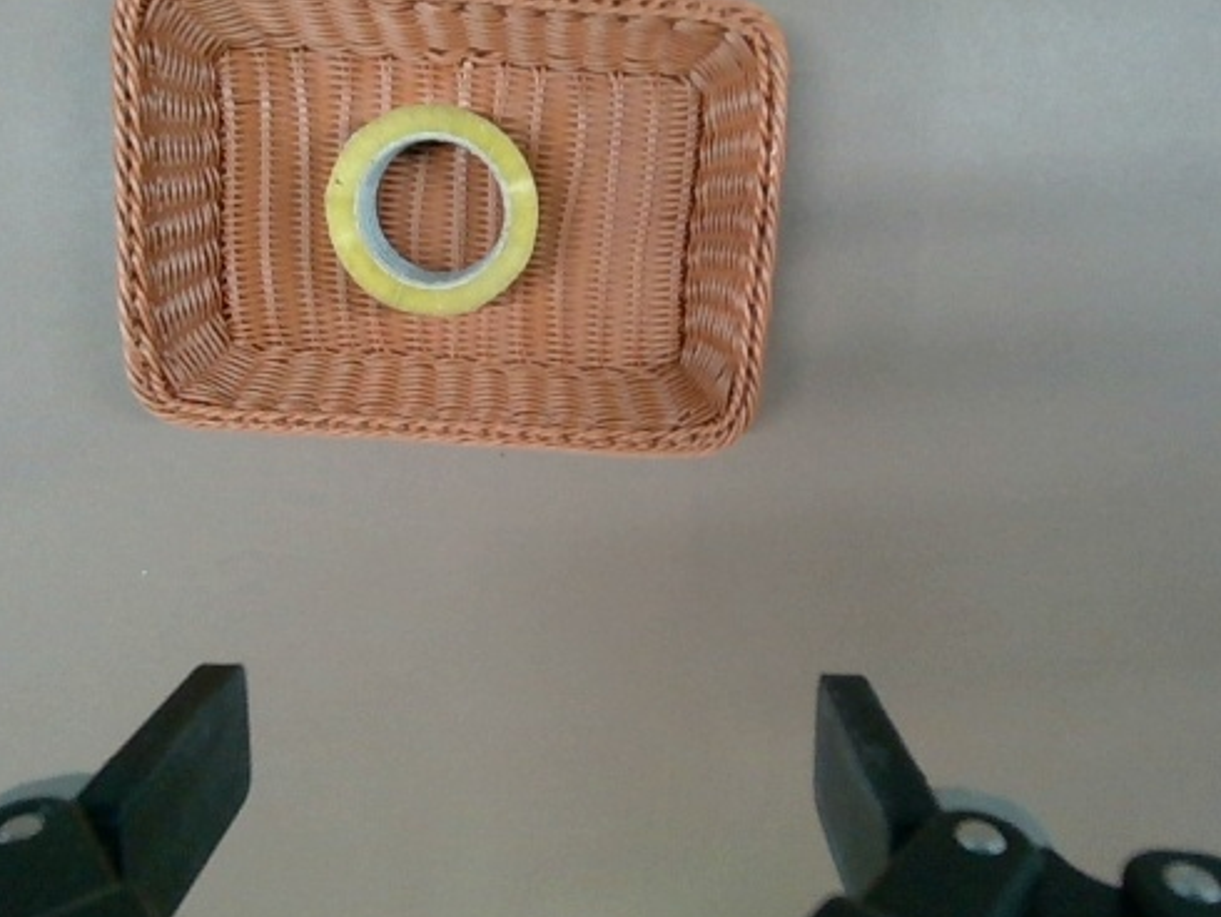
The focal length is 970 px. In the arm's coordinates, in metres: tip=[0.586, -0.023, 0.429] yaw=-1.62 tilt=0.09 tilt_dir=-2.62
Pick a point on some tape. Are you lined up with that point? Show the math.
Tape: at (407, 287)
Where the gripper would land: (544, 349)
Error right in the image: about -0.073 m
Error up in the image: about 0.043 m
Image right, in the arm's axes = (cos(yaw), sin(yaw)) = (cos(-1.62), sin(-1.62)) = (-0.049, -0.999)
Image up, in the arm's axes = (-sin(yaw), cos(yaw)) = (0.999, -0.049)
Move = error right * image right + error up * image up = -0.073 * (-0.049, -0.999) + 0.043 * (0.999, -0.049) = (0.047, 0.071) m
Goal = tip + move = (0.586, -0.023) + (0.047, 0.071) = (0.633, 0.048) m
Length of the move = sqrt(0.047^2 + 0.071^2) = 0.085 m
Lined up (within 0.02 m)? 0.085 >= 0.02, so no
